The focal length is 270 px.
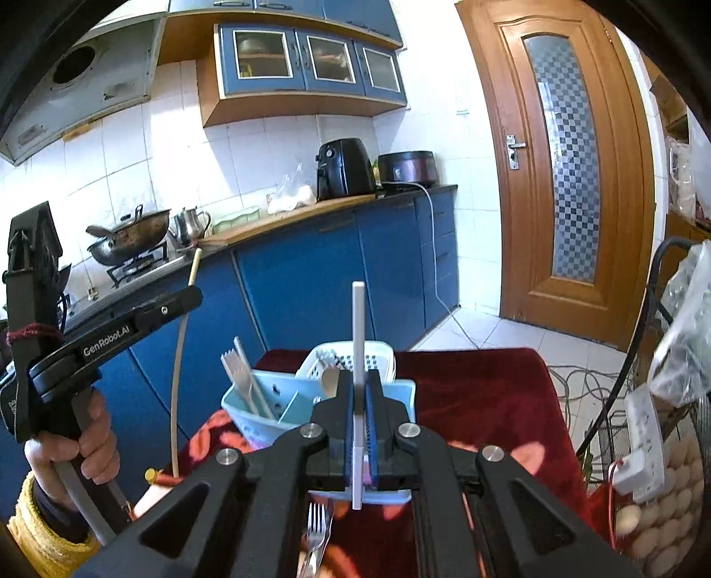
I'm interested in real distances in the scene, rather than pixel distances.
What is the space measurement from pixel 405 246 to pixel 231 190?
0.843 metres

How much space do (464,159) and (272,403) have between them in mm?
1499

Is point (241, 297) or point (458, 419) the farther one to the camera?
point (241, 297)

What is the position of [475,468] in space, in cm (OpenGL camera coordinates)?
(3.5, -4.7, -6.5)

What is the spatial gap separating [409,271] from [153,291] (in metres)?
1.043

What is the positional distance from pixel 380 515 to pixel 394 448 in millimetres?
243

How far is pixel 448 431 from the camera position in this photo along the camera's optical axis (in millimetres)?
326

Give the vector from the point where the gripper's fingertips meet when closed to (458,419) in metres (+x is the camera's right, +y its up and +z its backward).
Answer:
(0.140, -0.118, -0.209)

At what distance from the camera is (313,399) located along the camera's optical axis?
0.283 meters

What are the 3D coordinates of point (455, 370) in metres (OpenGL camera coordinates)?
(0.167, -0.104, -0.431)

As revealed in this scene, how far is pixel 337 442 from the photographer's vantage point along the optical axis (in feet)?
0.247

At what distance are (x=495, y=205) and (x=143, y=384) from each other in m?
1.684

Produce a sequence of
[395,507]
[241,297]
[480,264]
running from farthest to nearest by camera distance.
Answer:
1. [480,264]
2. [241,297]
3. [395,507]

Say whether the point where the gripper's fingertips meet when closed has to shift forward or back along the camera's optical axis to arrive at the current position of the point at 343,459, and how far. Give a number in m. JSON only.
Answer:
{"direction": "back", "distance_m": 0.059}

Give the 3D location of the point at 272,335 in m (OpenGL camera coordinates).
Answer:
(-0.267, -0.087, -0.832)

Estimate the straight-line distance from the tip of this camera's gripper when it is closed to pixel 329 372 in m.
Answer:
0.114

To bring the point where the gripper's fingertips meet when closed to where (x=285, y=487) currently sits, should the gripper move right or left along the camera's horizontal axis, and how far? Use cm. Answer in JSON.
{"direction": "left", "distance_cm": 1.9}

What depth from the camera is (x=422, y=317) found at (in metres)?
1.427

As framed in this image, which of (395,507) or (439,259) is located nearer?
(395,507)

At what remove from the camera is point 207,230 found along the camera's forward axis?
996 millimetres

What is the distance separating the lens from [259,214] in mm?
1113

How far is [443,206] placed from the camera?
4.427 feet

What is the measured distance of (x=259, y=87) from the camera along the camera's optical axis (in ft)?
2.405

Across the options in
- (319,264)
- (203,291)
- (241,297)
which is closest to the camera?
(203,291)

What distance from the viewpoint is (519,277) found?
1.300 meters

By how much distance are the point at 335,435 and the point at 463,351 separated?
44.1cm
